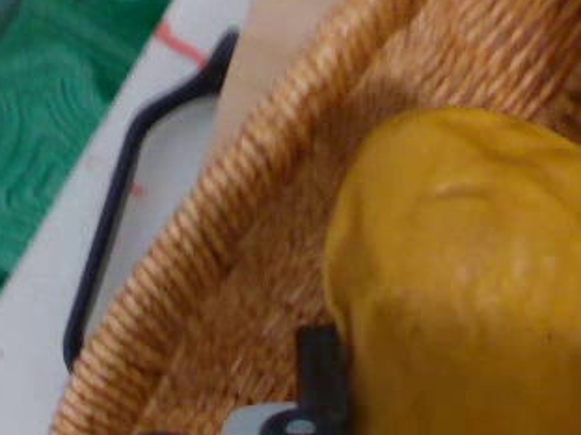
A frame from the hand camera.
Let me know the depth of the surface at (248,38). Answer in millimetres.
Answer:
The surface at (248,38) sits about 301 mm away.
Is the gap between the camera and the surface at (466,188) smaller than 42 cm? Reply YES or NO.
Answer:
YES
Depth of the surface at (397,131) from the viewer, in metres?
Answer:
Looks like 0.196 m.
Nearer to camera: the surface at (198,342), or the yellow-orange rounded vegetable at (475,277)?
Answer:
That would be the yellow-orange rounded vegetable at (475,277).
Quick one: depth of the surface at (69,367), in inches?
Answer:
The surface at (69,367) sits about 12.8 in away.
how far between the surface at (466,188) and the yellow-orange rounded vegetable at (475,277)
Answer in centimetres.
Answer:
Straight line: 1.6 cm.
